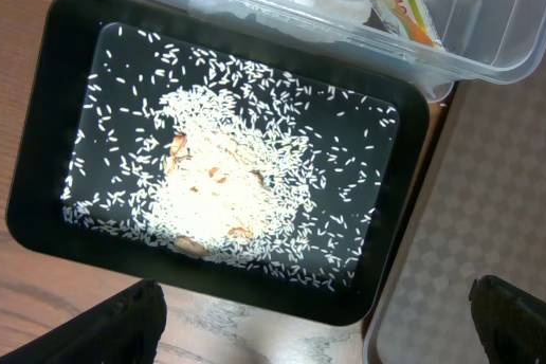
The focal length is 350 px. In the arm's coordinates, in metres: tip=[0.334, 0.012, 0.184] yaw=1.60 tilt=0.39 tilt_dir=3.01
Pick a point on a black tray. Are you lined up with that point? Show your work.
Black tray: at (86, 8)
Spot straight below the gripper: (298, 197)
Offset right in the picture: about -0.153 m
Offset up in the picture: about 0.139 m
Picture right, in the arm's axes = (cos(yaw), sin(yaw)) = (cos(1.60), sin(1.60)) = (-0.029, 1.000)
Picture up, in the arm's axes = (-sin(yaw), cos(yaw)) = (-1.000, -0.029)
Move = offset right * picture right + offset up * picture up = -0.153 * (-0.029, 1.000) + 0.139 * (-1.000, -0.029) = (-0.135, -0.157) m
Goal = tip + move = (0.334, 0.012) + (-0.135, -0.157) = (0.199, -0.145) m
Length of the move = sqrt((-0.135)^2 + (-0.157)^2) = 0.207 m
Lined up (within 0.02 m)? 0.207 >= 0.02, so no
